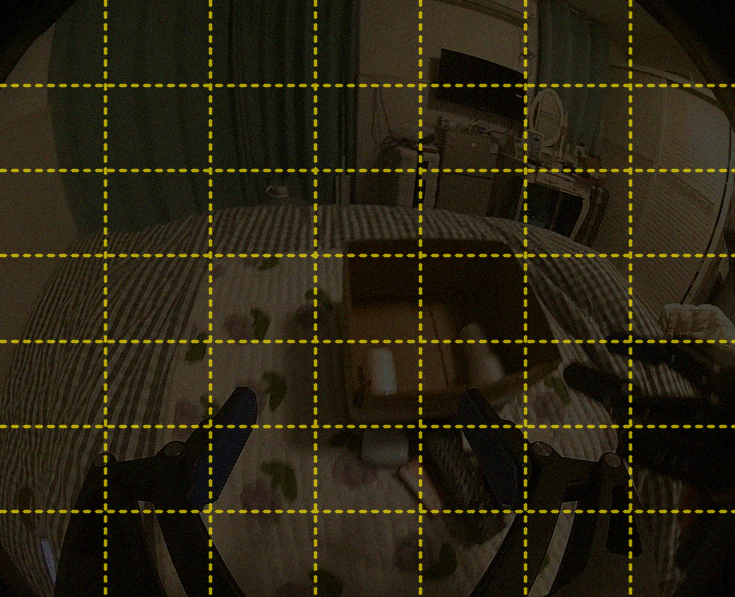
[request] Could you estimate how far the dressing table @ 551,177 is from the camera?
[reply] 1.4 m
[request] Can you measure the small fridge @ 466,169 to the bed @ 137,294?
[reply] 1.8 m
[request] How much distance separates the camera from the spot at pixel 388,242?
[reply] 0.3 m
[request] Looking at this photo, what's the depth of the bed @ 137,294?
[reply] 0.3 m
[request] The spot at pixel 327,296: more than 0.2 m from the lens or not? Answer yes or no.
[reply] yes
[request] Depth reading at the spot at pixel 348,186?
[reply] 2.0 m
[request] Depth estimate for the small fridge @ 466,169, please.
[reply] 1.6 m
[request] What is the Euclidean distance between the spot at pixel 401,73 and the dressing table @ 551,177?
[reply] 1.3 m
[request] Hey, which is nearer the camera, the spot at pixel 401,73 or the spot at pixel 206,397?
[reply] the spot at pixel 206,397
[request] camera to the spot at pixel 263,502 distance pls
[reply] 0.2 m
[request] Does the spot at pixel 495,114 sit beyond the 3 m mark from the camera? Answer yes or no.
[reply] no
